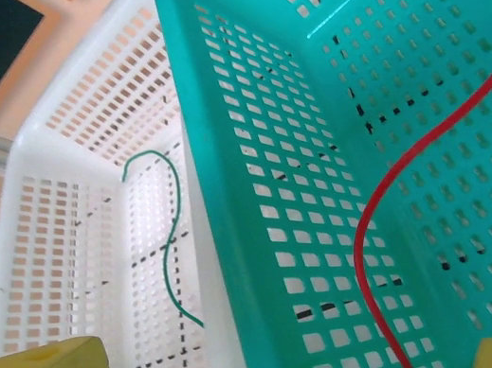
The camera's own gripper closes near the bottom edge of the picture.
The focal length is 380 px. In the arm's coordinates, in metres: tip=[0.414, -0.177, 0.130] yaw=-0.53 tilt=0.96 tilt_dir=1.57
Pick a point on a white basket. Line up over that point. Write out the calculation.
White basket: at (69, 226)
Going straight down, the gripper lands at: (404, 349)
Offset right in the picture ≈ -0.330 m
Offset up in the picture ≈ 0.115 m
Picture right, in the arm's axes = (cos(yaw), sin(yaw)) = (cos(-0.53), sin(-0.53)) = (0.863, -0.506)
Picture up, in the arm's axes = (-sin(yaw), cos(yaw)) = (0.506, 0.863)
Move = offset right × picture right + offset up × picture up = -0.330 × (0.863, -0.506) + 0.115 × (0.506, 0.863) = (-0.227, 0.266) m
Goal = tip + move = (0.414, -0.177) + (-0.227, 0.266) = (0.187, 0.089) m
Length of the move = √((-0.227)² + 0.266²) = 0.350 m
Already lined up (within 0.02 m)? 0.350 ≥ 0.02, so no
